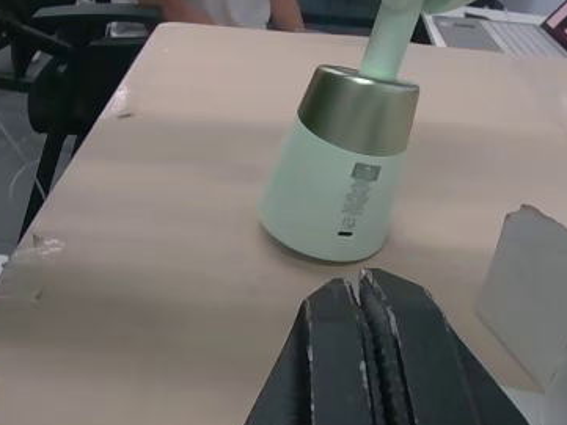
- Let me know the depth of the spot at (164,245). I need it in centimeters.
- Estimated at 31.4 cm.
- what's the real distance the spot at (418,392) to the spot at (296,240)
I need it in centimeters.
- ~24.7 cm
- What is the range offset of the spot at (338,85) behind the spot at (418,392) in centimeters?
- 21.2 cm, approximately.
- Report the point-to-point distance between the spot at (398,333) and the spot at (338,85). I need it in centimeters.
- About 21.5 cm, straight-line.
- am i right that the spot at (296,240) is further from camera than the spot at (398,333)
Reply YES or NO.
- YES
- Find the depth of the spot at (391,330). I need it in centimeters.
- Roughly 7.1 cm.
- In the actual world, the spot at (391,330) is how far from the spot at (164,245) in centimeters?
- 25.4 cm
